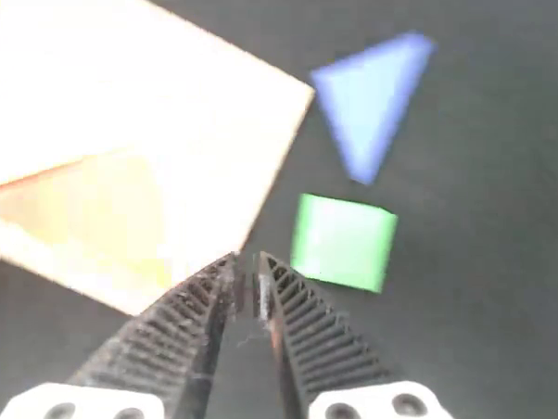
distance from the green square near (x=343, y=243) to the spot at (x=78, y=384)? In centimeters, please. Format: JSON
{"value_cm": 13}
Need depth of the green square near (x=343, y=243) from the camera. In centimeters, please. Format: JSON
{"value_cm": 18}
Based on this photo, what's the distance between the spot at (x=79, y=328) and the pale blue triangle near (x=373, y=97)? In centimeters, please. Format: JSON
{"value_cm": 16}
Compute the depth of the pale blue triangle near (x=373, y=97) in camera coordinates. In centimeters, please. Format: JSON
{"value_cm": 18}
